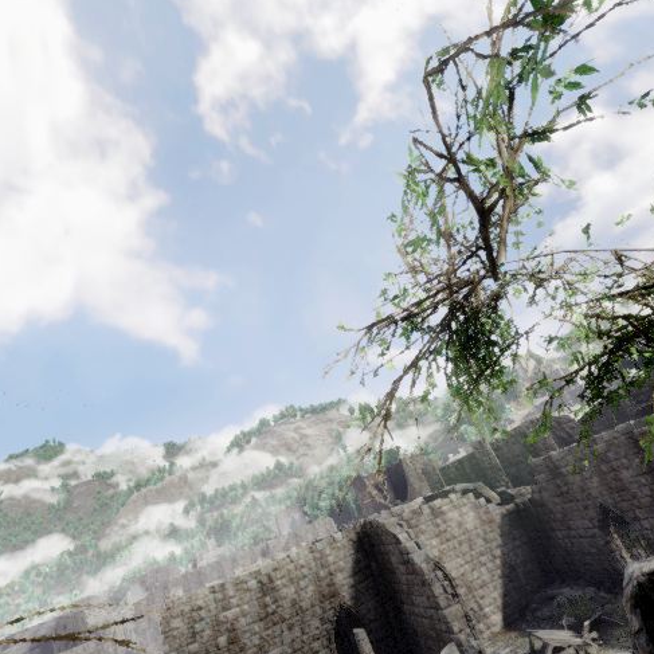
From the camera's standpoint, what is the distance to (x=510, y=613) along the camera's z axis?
74.0ft

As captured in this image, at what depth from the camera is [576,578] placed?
22815mm

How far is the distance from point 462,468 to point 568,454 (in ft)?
49.3

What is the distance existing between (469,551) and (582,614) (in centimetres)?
538

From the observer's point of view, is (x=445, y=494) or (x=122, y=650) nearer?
(x=445, y=494)

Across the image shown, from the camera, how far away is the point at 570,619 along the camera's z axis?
1911 centimetres

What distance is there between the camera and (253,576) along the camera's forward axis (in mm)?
19811

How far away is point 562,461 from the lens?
2238 cm

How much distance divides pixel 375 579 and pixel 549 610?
840cm

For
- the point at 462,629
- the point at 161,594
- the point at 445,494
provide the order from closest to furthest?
the point at 462,629 < the point at 445,494 < the point at 161,594

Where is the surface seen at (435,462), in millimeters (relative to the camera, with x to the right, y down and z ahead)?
(9174, 11748, 37616)

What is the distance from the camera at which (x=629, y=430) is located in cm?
1914

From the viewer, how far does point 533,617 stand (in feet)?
70.9

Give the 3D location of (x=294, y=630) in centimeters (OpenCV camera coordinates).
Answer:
(-155, 1386, 1923)

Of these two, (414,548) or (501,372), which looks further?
(414,548)

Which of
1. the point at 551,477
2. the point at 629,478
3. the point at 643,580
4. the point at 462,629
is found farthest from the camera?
the point at 551,477

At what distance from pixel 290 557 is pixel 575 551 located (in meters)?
14.5

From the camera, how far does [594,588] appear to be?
21105mm

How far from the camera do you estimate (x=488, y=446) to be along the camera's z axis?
114 feet

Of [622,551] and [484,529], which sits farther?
[484,529]

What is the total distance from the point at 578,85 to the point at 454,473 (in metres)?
38.4

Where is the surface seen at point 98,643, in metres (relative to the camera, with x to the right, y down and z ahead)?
(-30.10, 41.63, 53.30)

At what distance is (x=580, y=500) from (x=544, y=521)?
318 cm
